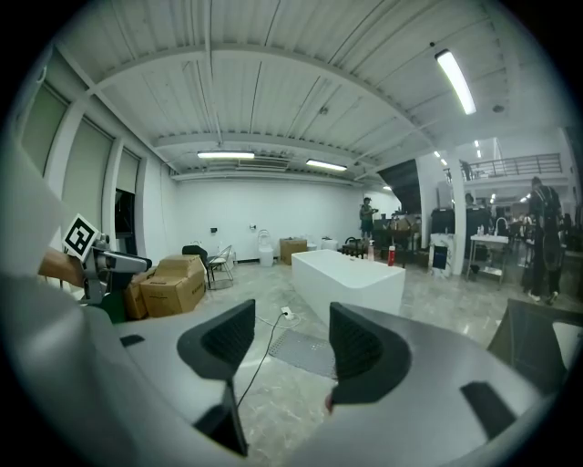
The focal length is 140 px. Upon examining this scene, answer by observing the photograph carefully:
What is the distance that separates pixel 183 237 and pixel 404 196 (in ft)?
23.450

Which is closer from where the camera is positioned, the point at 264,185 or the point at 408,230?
the point at 408,230

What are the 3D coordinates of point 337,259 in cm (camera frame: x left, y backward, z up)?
(-59.0, -178.9, -30.2)

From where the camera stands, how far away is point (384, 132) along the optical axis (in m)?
2.148

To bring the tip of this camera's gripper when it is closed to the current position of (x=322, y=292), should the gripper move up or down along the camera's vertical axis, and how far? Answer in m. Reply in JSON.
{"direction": "down", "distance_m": 0.514}

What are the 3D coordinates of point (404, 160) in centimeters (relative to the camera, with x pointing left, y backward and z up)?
(-299.5, -285.5, 206.6)

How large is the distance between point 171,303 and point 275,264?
2654mm

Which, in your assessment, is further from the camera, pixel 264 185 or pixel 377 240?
pixel 264 185

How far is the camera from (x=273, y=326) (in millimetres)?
1288

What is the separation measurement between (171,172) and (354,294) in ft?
15.188

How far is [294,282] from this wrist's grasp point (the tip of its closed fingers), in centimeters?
219.1

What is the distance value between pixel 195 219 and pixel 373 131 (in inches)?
192.46

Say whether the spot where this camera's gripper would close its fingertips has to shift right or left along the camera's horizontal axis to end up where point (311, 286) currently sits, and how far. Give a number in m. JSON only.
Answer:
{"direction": "right", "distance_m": 0.225}

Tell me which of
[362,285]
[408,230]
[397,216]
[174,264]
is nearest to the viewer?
[362,285]

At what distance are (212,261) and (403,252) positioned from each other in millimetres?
4229

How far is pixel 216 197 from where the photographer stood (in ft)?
11.786

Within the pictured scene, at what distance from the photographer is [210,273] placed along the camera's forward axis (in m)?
2.986

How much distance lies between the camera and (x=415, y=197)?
360.2cm

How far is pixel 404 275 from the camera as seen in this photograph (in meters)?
1.145

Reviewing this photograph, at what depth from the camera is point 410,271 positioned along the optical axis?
2409mm

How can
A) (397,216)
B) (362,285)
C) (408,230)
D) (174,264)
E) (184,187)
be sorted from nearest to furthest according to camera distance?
(362,285) < (174,264) < (408,230) < (184,187) < (397,216)

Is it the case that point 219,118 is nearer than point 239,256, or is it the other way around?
point 219,118

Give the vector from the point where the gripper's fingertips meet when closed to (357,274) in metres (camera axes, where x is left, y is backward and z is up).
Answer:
(-0.611, -1.102, -0.296)

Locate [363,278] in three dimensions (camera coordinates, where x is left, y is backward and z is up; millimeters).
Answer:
(-595, -1081, -356)

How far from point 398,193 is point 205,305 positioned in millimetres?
6013

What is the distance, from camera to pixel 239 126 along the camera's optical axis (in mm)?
2036

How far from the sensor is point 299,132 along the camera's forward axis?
238.4 cm
